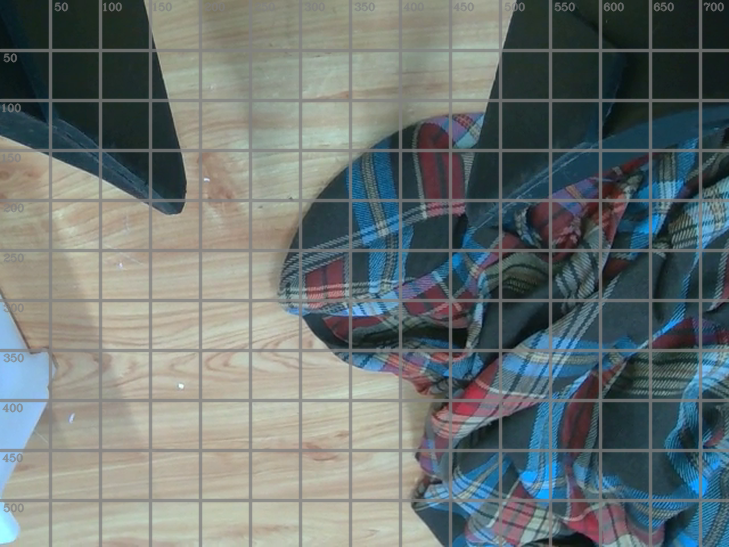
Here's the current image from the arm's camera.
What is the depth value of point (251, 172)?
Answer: 21.2 cm.
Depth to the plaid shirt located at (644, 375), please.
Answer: 22.3 cm.
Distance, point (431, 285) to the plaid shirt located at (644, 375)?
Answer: 9.9 cm.
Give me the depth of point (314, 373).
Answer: 27.4 cm.
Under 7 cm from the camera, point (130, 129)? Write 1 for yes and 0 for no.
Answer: 0
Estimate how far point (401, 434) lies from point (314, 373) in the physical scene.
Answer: 7.8 cm.
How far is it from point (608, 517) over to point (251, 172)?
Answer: 24.8 cm.
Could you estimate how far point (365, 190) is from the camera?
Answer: 21.1 cm.
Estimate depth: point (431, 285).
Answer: 22.8 cm.
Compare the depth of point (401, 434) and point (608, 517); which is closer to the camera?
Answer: Point (608, 517).
